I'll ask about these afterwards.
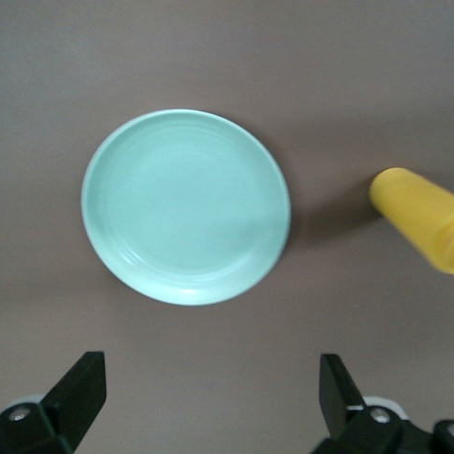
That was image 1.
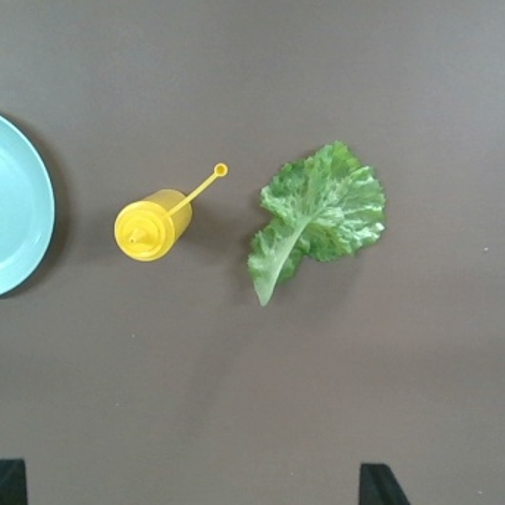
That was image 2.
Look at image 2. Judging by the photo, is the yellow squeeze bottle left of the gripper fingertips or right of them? Left.
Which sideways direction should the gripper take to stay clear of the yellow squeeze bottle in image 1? Left.
